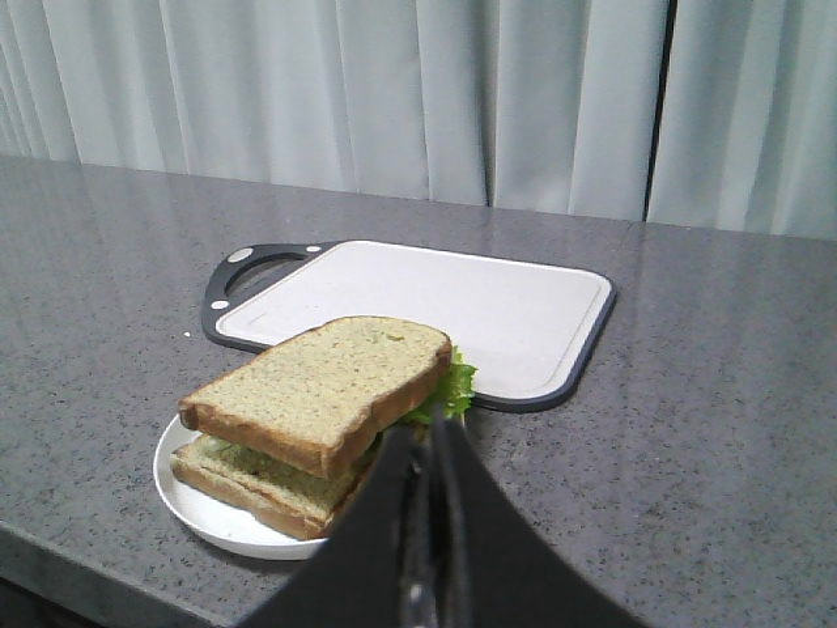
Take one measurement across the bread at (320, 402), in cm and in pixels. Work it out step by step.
Real span ≈ 13.9 cm
Endpoints: (245, 446), (442, 332)
Span in pixels = sqrt((442 - 245)^2 + (446 - 332)^2) = 228 px
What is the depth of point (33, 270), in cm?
70.8
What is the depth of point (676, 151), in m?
0.726
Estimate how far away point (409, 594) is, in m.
0.066
